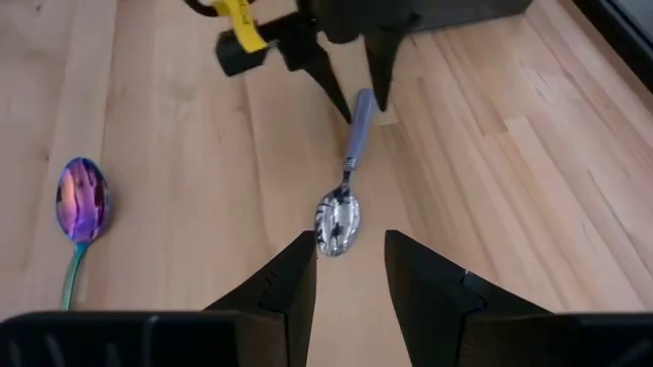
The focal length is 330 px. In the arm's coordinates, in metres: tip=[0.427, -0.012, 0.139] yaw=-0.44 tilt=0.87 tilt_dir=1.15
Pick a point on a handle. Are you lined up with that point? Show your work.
Handle: at (365, 102)
Going straight down, the gripper lands at: (343, 310)
Gap right in the picture ≈ 0.025 m
Gap up in the picture ≈ 0.185 m
Picture right, in the arm's axes = (cos(yaw), sin(yaw)) = (cos(-0.44), sin(-0.44)) = (0.905, -0.426)
Picture up, in the arm's axes = (-sin(yaw), cos(yaw)) = (0.426, 0.905)
Move = gap right × picture right + gap up × picture up = 0.025 × (0.905, -0.426) + 0.185 × (0.426, 0.905) = (0.101, 0.157) m
Target = tip + move = (0.427, -0.012) + (0.101, 0.157) = (0.528, 0.145) m
Length of the move = √(0.101² + 0.157²) = 0.187 m
Lined up (within 0.02 m)? 0.187 ≥ 0.02, so no
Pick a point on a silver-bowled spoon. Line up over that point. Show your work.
Silver-bowled spoon: at (339, 208)
Going straight down, the gripper lands at: (343, 310)
Gap right in the picture ≈ -0.003 m
Gap up in the picture ≈ 0.077 m
Picture right, in the arm's axes = (cos(yaw), sin(yaw)) = (cos(-0.44), sin(-0.44)) = (0.905, -0.426)
Picture up, in the arm's axes = (-sin(yaw), cos(yaw)) = (0.426, 0.905)
Move = gap right × picture right + gap up × picture up = -0.003 × (0.905, -0.426) + 0.077 × (0.426, 0.905) = (0.030, 0.071) m
Target = tip + move = (0.427, -0.012) + (0.030, 0.071) = (0.457, 0.059) m
Length of the move = √(0.030² + 0.071²) = 0.077 m
Lined up to begin with (within 0.02 m)? 0.077 ≥ 0.02, so no
